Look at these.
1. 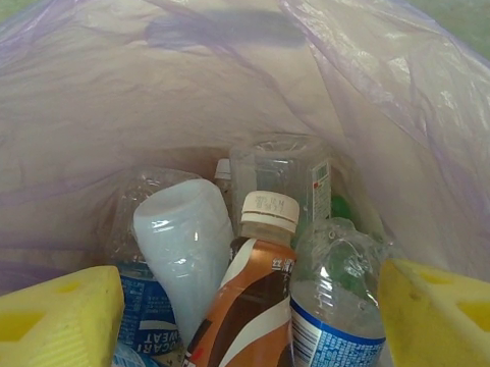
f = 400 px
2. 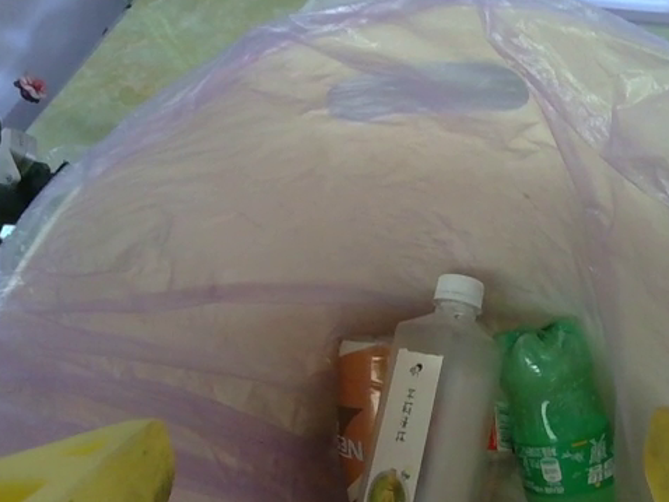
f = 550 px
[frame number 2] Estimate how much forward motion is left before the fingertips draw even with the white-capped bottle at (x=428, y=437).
approx. 15.3 cm
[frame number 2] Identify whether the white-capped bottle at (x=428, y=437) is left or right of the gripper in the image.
right
